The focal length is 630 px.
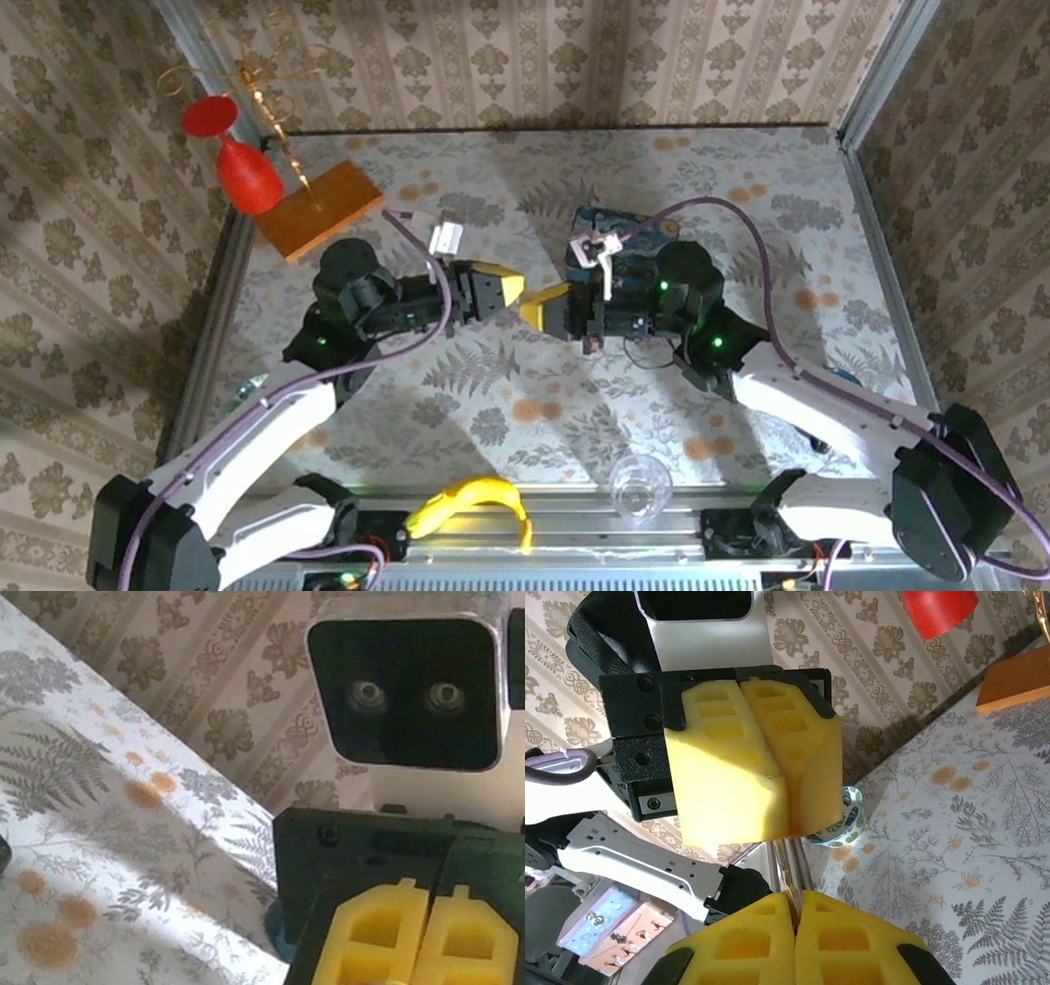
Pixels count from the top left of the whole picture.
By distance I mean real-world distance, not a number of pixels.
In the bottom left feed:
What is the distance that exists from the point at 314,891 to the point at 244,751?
0.637m

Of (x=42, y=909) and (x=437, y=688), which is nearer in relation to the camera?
(x=437, y=688)

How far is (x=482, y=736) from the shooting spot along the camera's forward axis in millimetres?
135

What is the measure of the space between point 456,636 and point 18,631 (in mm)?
711

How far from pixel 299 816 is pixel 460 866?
4.7cm

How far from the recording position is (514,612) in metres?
0.125

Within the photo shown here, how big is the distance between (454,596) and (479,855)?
60 mm

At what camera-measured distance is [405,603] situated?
12.6 cm

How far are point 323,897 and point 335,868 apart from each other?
0.083 feet

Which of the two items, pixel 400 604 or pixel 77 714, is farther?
pixel 77 714

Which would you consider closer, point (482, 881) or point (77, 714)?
point (482, 881)

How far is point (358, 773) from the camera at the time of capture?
0.764m

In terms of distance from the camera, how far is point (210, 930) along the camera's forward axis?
1.820 ft

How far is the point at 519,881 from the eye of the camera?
134 millimetres

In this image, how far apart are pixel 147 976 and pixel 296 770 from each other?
1.220ft

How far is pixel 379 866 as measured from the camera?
6.05 inches

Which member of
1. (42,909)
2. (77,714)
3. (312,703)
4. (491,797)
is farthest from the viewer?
(312,703)

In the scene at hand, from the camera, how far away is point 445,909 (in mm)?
133

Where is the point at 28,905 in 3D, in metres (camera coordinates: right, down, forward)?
(-0.165, 0.084, 0.475)

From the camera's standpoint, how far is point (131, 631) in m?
0.809

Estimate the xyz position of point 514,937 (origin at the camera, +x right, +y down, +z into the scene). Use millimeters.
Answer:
(52, 31, 123)

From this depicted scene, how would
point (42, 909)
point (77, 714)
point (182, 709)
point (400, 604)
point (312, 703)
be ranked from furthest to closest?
point (182, 709) → point (312, 703) → point (77, 714) → point (42, 909) → point (400, 604)

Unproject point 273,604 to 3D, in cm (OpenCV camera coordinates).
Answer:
(1.4, -21.4, 73.5)
